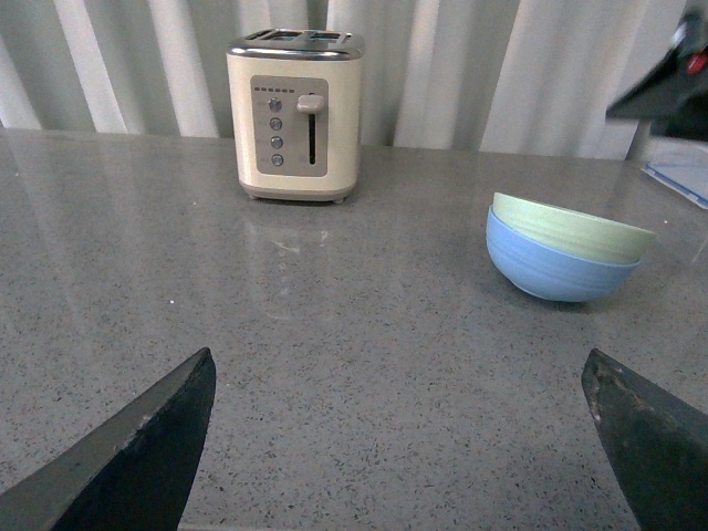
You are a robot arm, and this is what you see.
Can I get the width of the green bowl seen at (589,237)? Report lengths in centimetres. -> 3.0
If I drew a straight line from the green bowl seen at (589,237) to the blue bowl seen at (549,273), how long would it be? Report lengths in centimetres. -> 3.9
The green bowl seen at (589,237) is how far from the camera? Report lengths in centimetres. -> 32.8
